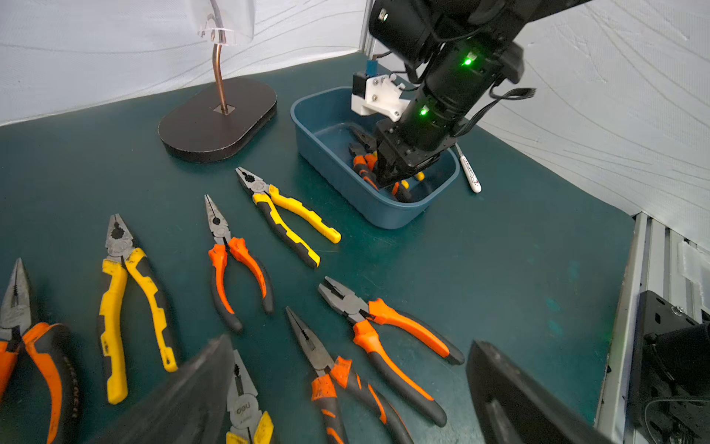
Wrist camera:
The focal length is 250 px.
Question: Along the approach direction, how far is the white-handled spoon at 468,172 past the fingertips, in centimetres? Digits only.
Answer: 36.2

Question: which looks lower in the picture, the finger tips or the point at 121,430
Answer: the point at 121,430

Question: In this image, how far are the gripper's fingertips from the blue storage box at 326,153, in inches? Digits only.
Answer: 10.3

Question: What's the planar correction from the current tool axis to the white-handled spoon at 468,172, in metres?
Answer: right: 0.209 and down: 0.050

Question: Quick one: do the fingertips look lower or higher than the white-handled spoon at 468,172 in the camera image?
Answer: lower

